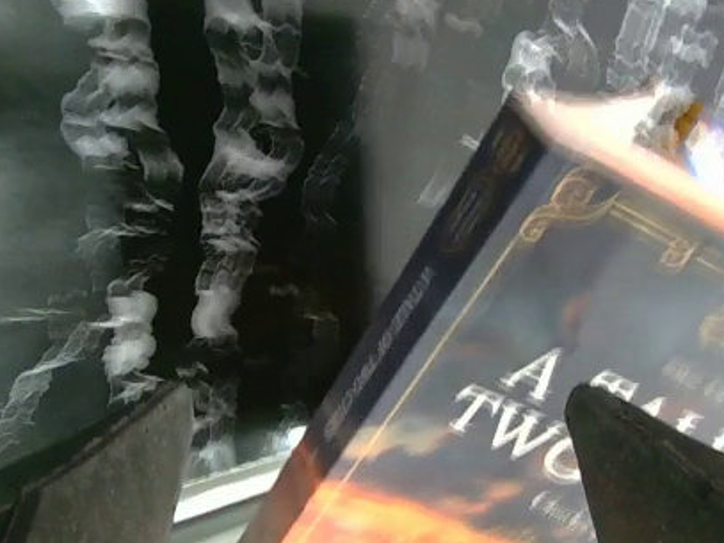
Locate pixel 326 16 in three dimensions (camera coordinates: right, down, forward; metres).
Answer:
(-0.012, -0.087, 0.242)

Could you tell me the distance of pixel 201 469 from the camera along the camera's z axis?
0.279m

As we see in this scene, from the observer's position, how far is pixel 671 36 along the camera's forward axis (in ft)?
1.429

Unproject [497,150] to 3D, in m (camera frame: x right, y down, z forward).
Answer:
(0.030, -0.027, 0.153)

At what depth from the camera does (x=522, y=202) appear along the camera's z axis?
146 millimetres

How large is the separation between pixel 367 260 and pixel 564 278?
157mm

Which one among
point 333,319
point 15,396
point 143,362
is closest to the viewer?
point 15,396

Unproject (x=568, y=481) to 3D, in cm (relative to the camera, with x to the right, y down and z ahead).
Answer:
(5.6, 5.7, 18.3)

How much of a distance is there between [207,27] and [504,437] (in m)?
0.147

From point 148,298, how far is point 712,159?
0.449 m

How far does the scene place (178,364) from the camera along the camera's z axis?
0.251 m

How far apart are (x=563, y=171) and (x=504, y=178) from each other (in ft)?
0.042

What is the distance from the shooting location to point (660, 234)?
0.489ft

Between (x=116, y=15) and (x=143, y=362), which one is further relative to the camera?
(x=143, y=362)

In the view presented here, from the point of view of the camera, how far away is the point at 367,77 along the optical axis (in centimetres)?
26.5

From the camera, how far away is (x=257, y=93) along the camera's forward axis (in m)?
0.233

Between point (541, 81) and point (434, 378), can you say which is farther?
point (541, 81)

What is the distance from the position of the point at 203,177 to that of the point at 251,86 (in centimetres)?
3.4

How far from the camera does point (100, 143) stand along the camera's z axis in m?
0.202

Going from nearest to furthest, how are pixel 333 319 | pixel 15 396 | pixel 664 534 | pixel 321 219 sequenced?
pixel 664 534 → pixel 15 396 → pixel 321 219 → pixel 333 319

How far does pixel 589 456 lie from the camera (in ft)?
0.433

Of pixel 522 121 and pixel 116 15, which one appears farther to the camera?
pixel 116 15

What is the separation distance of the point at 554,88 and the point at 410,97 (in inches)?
4.40
